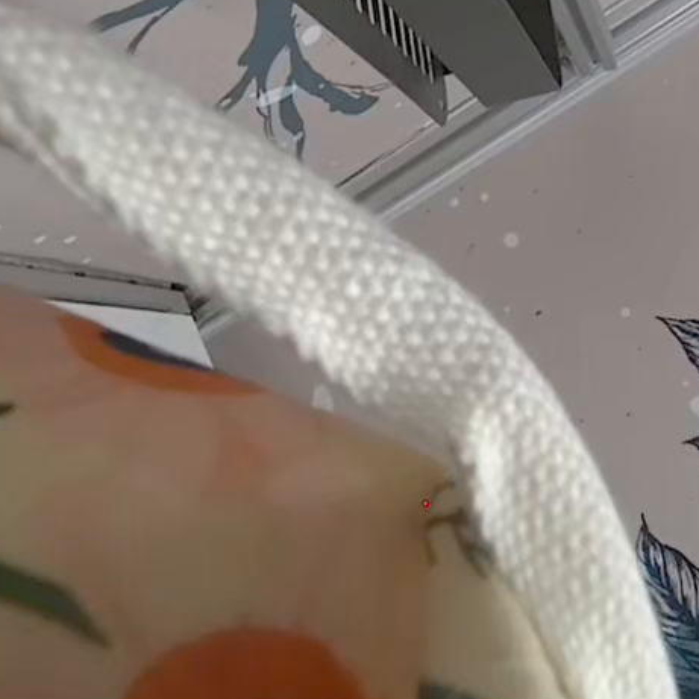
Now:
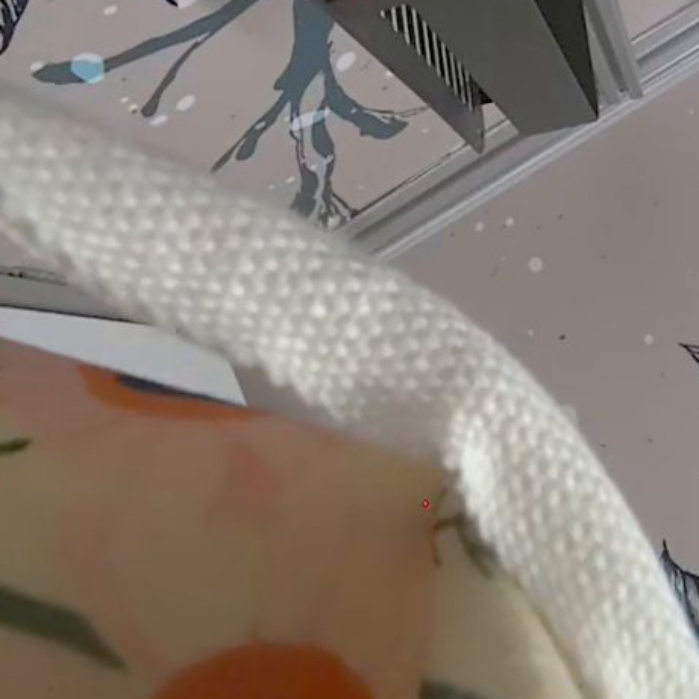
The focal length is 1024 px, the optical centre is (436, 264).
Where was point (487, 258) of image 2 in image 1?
[463, 234]
